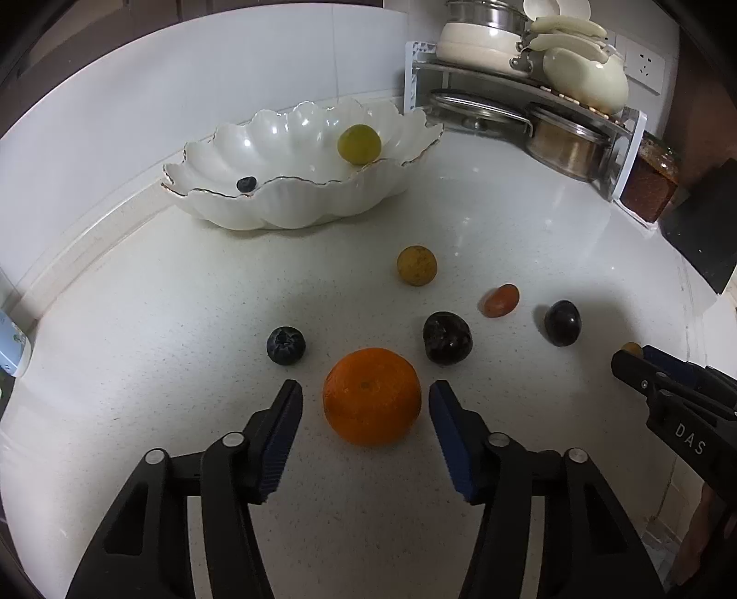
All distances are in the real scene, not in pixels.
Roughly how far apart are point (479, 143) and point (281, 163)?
32.3cm

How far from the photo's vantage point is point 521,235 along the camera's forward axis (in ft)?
0.748

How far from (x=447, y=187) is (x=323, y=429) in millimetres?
269

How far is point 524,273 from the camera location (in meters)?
0.198

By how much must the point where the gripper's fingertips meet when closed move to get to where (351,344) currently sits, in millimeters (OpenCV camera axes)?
(-8, -16, 34)

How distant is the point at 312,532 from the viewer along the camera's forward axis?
10.1 cm

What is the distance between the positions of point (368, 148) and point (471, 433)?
0.944ft

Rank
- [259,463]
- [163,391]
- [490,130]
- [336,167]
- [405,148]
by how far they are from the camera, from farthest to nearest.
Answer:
[490,130] > [336,167] > [405,148] > [163,391] > [259,463]

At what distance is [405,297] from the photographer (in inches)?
7.27

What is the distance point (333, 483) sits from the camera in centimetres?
11.7

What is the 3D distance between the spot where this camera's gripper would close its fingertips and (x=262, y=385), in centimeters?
6.1

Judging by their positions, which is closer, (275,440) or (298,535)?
(275,440)

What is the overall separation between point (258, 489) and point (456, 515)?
0.319ft

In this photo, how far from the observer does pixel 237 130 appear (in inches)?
11.40

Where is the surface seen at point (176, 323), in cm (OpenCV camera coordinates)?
(-14.0, 0.8, 17.6)

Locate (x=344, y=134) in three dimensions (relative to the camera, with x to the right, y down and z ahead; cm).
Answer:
(-2.3, -19.3, 26.3)

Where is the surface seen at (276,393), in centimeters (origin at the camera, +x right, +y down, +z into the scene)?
(-4.9, 4.4, 14.6)

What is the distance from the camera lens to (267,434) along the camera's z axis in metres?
0.078

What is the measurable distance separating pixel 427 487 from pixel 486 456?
2.41 inches

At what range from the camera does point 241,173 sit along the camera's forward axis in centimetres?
29.3

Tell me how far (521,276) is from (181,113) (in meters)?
0.422

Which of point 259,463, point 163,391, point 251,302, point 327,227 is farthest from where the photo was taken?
point 327,227

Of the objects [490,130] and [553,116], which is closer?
[553,116]

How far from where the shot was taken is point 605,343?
0.509ft

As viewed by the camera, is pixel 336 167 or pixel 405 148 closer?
pixel 405 148

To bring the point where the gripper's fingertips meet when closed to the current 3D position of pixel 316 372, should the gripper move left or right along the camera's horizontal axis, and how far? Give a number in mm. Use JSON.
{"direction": "left", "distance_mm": 27}

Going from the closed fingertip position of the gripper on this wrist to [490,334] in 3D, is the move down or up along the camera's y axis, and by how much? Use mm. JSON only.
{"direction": "up", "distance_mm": 21}
